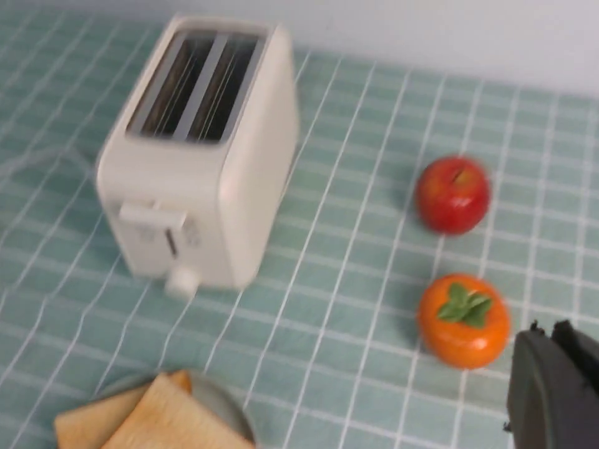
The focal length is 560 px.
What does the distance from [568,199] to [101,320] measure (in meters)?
0.51

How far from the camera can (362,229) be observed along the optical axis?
2.024 feet

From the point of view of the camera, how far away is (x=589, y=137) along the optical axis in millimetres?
656

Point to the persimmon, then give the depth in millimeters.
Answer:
(463, 322), 484 millimeters

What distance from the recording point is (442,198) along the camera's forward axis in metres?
0.55

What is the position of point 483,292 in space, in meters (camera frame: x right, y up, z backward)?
(0.164, -0.060, -0.497)

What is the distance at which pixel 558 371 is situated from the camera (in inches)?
3.51

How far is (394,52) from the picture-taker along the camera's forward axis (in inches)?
30.26

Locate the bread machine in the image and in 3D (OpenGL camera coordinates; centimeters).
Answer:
(201, 162), at (-7.9, 5.0, -46.4)

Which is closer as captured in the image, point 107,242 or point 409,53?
point 107,242

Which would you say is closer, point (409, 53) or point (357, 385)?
point (357, 385)

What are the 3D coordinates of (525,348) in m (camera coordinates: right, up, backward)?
(0.040, -0.022, -0.099)

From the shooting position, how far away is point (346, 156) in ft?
2.22

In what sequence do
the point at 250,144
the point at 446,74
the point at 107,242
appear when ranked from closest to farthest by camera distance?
the point at 250,144
the point at 107,242
the point at 446,74

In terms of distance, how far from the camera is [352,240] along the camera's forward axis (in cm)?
61.1

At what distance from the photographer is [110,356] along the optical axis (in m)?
0.56

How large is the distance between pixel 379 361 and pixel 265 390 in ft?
0.36

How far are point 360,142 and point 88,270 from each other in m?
0.34

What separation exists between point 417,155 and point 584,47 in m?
0.24
